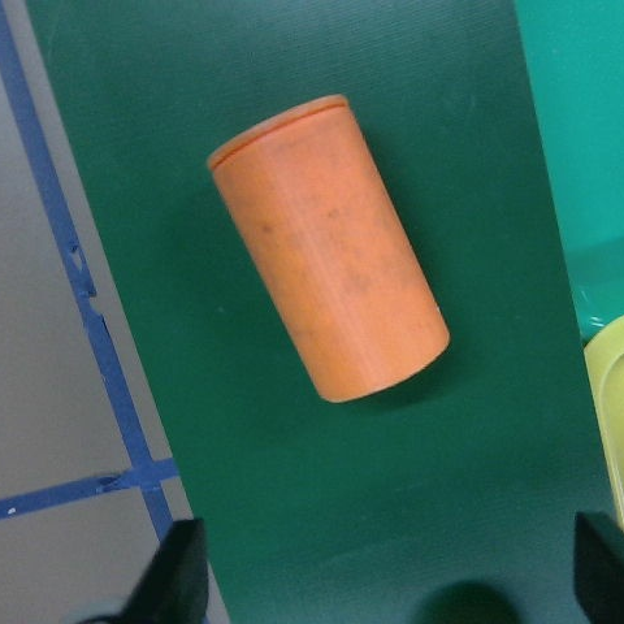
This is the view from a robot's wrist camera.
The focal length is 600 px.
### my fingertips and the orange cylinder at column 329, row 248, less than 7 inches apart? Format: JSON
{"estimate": true}

